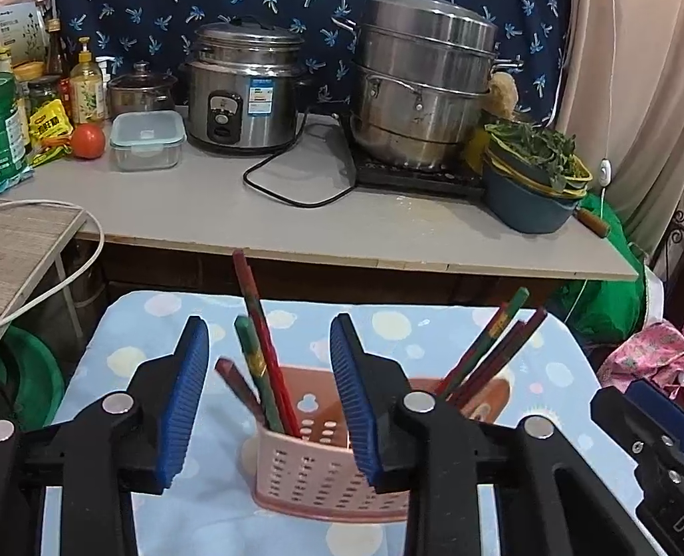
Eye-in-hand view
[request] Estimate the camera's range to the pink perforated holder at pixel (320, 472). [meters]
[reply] 0.266m.
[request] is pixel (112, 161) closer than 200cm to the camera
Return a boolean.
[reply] True
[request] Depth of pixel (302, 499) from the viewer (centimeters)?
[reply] 30.6cm.
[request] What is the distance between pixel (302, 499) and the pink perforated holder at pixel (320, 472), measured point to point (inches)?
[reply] 2.6in.
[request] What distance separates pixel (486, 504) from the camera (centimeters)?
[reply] 34.8cm.
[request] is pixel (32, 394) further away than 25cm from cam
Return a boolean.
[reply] True
